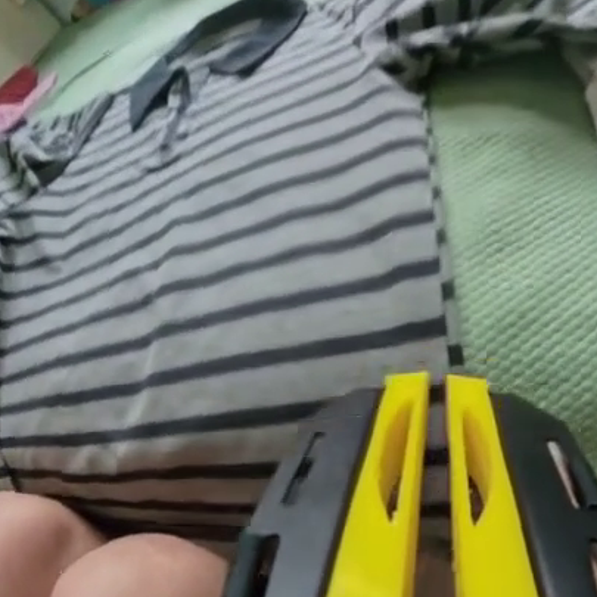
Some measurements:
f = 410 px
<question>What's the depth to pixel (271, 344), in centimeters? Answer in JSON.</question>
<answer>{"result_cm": 24.9}</answer>
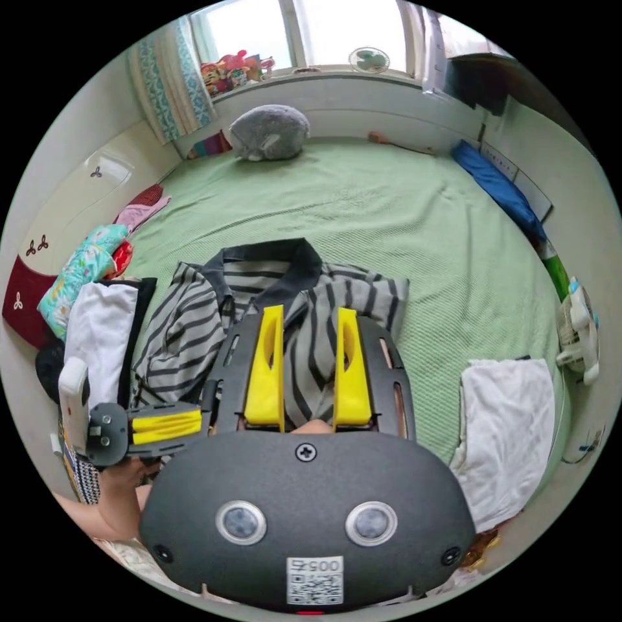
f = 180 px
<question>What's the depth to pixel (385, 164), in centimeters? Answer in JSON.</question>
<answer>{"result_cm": 52.5}</answer>
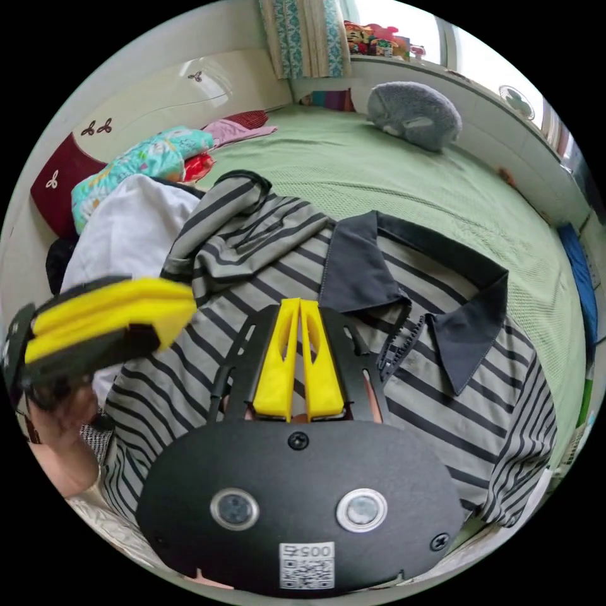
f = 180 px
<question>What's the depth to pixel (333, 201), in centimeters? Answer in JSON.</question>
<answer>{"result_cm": 26.0}</answer>
